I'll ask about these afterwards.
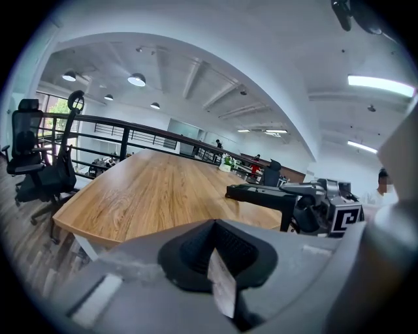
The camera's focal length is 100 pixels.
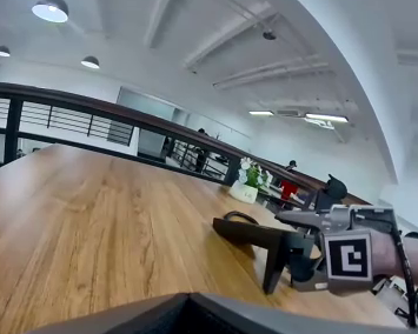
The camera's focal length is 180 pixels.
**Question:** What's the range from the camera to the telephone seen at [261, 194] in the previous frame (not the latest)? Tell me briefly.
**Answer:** Around 23 cm.

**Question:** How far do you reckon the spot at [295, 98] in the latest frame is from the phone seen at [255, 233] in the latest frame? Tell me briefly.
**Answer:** About 536 cm.

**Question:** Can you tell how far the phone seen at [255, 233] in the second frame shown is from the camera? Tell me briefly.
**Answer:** Approximately 32 cm.

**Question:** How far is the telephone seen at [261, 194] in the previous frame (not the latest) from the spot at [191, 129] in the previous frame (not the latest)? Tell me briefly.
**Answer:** Somewhere around 624 cm.

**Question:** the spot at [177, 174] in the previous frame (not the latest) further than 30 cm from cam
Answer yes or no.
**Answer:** Yes

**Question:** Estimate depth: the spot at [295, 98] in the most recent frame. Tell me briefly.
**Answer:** I'd estimate 473 cm.

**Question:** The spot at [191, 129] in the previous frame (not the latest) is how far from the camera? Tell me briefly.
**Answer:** I'd estimate 580 cm.

